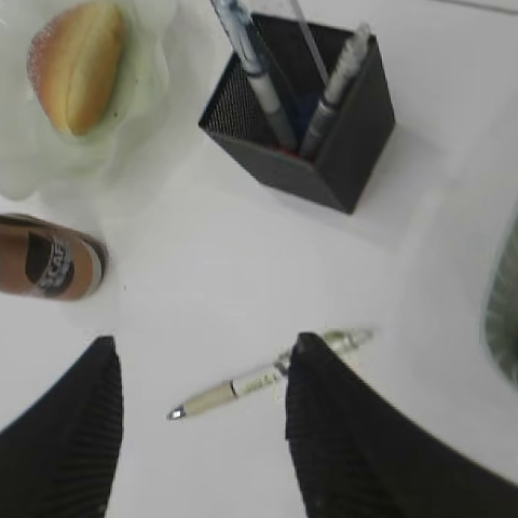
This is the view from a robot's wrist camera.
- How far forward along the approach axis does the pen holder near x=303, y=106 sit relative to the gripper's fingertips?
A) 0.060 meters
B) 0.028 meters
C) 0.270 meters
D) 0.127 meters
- C
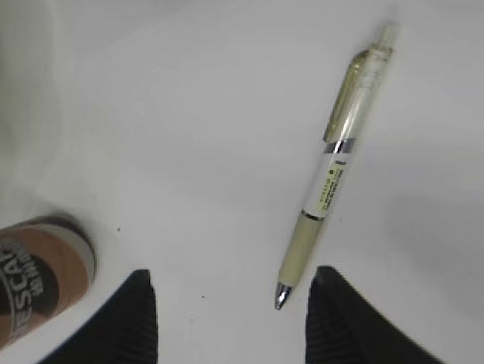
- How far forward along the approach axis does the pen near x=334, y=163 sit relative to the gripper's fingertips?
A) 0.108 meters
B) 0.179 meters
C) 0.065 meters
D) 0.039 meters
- A
